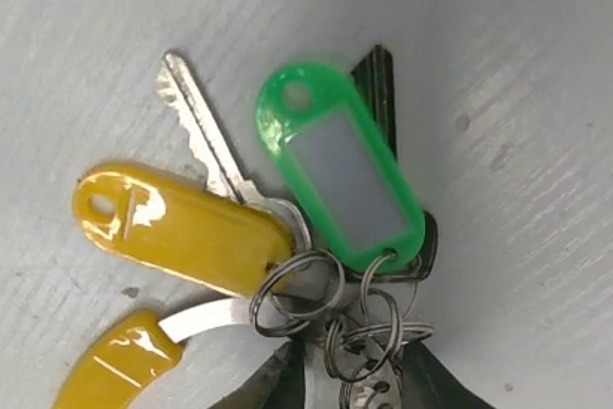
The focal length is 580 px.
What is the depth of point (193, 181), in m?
0.123
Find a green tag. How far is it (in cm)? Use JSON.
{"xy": [342, 184], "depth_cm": 12.2}
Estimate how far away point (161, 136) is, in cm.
11.8
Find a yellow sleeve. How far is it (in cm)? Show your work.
Position in the image: (103, 384)
Edge pixels: (76, 363), (130, 401)
Size in pixels = sqrt((130 - 76)**2 + (401 - 363)**2) = 66 px
True size ~ 1.7 cm
Depth = focal length * true size / size in pixels = 580 * 1.7 / 66 = 14.9 cm
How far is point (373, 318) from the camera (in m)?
0.146
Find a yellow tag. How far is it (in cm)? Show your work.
Position in the image: (178, 230)
Edge pixels: (74, 189), (278, 262)
Size in pixels = sqrt((278 - 74)**2 + (262 - 189)**2) = 217 px
True size ~ 4.6 cm
Depth = focal length * true size / size in pixels = 580 * 4.6 / 217 = 12.3 cm
